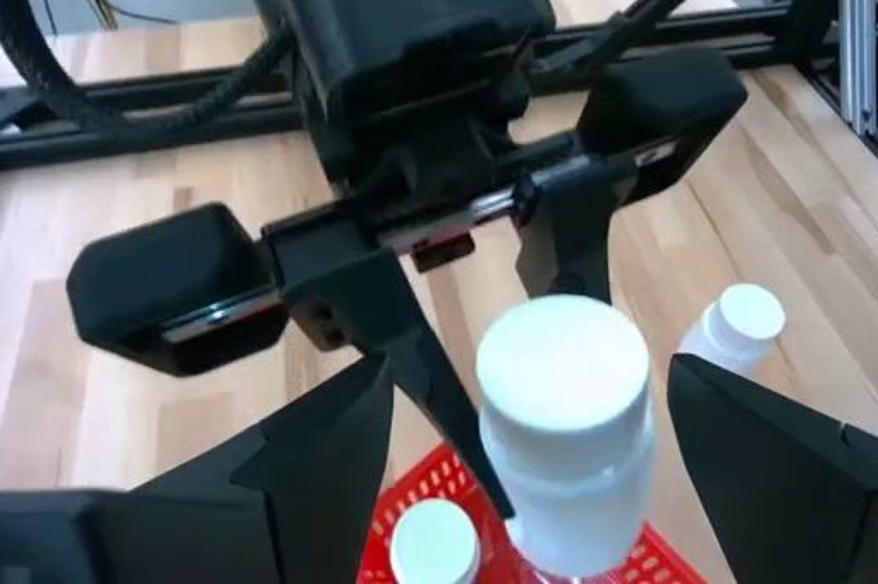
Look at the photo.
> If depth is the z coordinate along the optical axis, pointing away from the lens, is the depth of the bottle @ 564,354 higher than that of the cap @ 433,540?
no
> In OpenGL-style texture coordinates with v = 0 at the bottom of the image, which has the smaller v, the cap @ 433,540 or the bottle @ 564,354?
the cap
